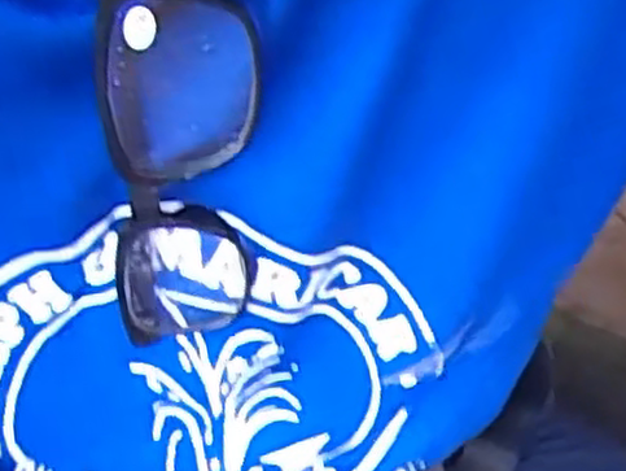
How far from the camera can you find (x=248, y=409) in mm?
338

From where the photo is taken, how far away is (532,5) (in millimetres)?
226

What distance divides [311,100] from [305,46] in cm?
1.5

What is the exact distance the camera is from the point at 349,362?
327mm

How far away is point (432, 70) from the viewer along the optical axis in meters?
0.235

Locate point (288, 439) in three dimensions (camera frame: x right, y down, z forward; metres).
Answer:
(-0.009, 0.077, 0.348)

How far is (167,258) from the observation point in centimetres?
29.5

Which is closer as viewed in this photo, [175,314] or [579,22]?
[579,22]

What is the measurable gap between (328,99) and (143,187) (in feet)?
0.177

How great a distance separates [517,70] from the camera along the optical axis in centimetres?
23.8

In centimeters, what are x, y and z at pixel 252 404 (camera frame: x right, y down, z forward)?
(-2.2, 6.1, 33.7)

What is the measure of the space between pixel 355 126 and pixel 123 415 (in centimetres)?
15.6

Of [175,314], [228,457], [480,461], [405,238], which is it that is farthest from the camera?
[480,461]

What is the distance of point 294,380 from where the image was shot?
33.2 cm

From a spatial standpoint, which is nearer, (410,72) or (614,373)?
(410,72)

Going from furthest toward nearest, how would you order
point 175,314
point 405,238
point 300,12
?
point 175,314 → point 405,238 → point 300,12

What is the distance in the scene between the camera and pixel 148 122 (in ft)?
0.756

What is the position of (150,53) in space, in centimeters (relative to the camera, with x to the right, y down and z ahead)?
(-3.8, -4.3, 22.0)

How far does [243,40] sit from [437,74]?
50 millimetres

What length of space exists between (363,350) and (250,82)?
12.5 centimetres

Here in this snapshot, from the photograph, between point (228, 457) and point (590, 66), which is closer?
point (590, 66)

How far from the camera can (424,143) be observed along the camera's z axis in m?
0.248

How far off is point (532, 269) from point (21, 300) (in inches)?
6.62
